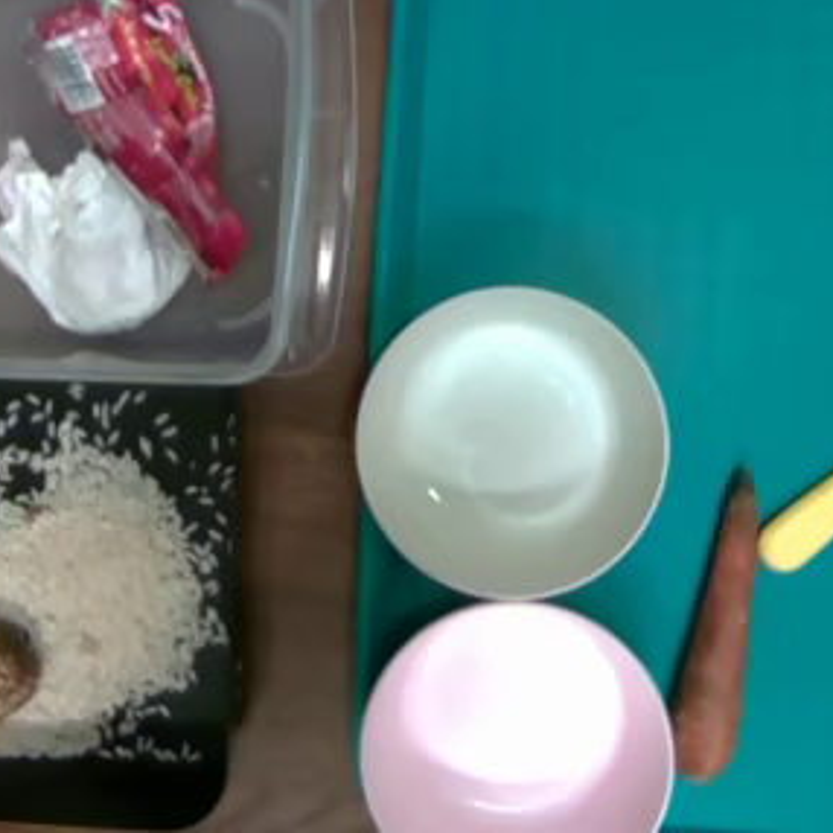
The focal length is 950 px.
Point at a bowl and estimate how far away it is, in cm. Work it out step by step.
Pixel: (508, 415)
Edge pixels: (356, 444), (668, 444)
Size in the image = 668 − 356 = 312 px
Actual size ≈ 12.7 cm
Depth = focal length × actual size / size in the image = 950 × 12.7 / 312 = 38.7 cm
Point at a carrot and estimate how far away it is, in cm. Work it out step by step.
Pixel: (709, 697)
Edge pixels: (701, 780), (734, 479)
Size in the image = √((734 − 701)² + (780 − 479)²) = 303 px
Actual size ≈ 12.3 cm
Depth = focal length × actual size / size in the image = 950 × 12.3 / 303 = 38.6 cm
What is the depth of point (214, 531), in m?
0.419
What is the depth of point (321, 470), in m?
0.418
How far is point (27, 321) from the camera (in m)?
0.418
